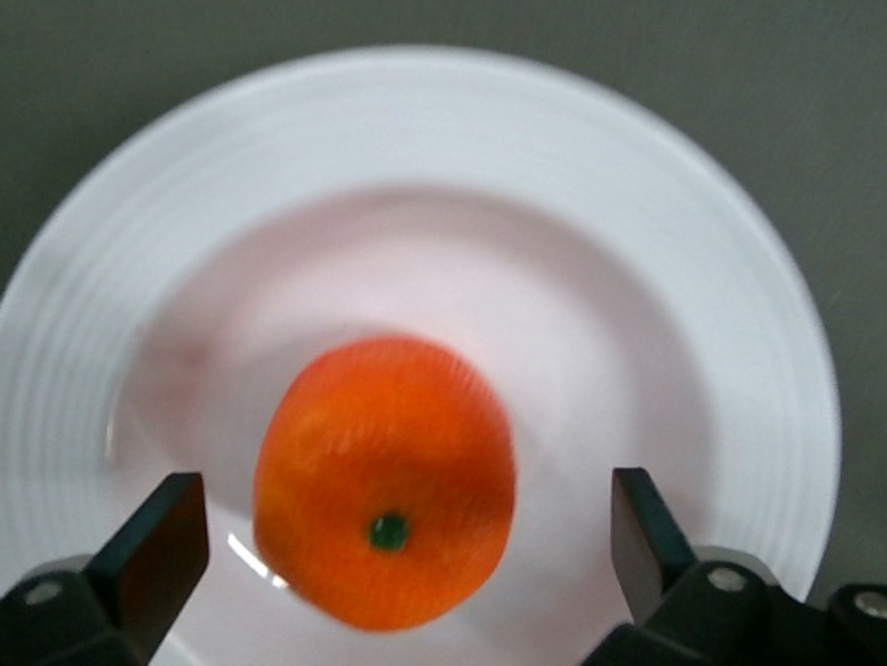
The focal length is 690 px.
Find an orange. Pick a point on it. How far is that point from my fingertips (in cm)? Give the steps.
Where the fingertips would meet: at (411, 515), depth ≈ 16.4 cm
Orange: at (389, 482), depth ≈ 15.2 cm
Forward = object depth − fingertip depth = 15.2 − 16.4 = -1.2 cm
Right of the fingertips ≈ -0.4 cm
Down from the fingertips ≈ -1.2 cm
Distance = √(forward² + right² + down²) = √((-1.2)² + (-0.4)² + (-1.2)²) = 1.7 cm
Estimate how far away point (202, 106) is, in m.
0.156
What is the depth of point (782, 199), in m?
0.201
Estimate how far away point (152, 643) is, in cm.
12.3
